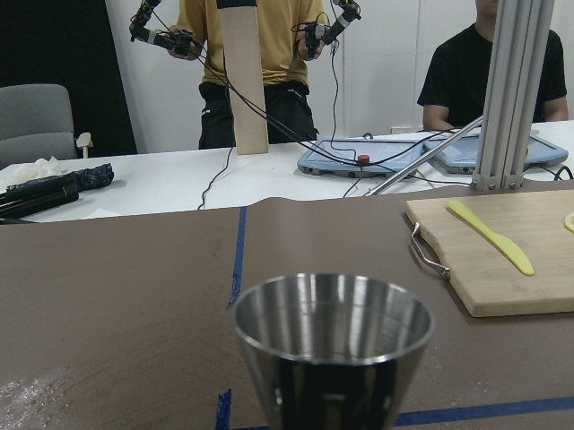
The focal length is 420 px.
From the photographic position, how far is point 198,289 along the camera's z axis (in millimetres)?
465

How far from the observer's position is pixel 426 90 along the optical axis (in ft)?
5.256

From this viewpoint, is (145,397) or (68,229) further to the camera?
(68,229)

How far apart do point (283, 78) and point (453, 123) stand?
672mm

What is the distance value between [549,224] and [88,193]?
967 mm

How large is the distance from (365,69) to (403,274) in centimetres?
216.2

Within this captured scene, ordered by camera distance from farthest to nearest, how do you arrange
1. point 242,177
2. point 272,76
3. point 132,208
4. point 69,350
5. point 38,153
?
point 38,153
point 272,76
point 242,177
point 132,208
point 69,350

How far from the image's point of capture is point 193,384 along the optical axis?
0.344m

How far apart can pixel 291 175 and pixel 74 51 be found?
1663 millimetres

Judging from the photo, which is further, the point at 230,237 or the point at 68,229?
the point at 68,229

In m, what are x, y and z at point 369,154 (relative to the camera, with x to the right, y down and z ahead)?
(0.209, -0.161, 1.068)

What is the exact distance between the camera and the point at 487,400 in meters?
0.311

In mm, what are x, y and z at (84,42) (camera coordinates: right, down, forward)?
(-1018, -879, 2088)

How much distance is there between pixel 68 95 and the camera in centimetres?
213.7

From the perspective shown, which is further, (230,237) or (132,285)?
(230,237)

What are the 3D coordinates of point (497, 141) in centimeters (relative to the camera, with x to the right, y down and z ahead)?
(30.4, -11.1, 60.4)

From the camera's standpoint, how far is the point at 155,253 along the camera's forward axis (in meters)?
0.543

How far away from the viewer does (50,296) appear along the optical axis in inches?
18.63

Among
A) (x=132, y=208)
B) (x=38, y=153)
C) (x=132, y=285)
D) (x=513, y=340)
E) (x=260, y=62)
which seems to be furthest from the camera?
(x=38, y=153)

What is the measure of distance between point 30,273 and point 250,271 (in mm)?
279

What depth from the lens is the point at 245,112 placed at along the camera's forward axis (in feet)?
3.869

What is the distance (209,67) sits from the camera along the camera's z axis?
5.051 ft

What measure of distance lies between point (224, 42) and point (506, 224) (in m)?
0.875
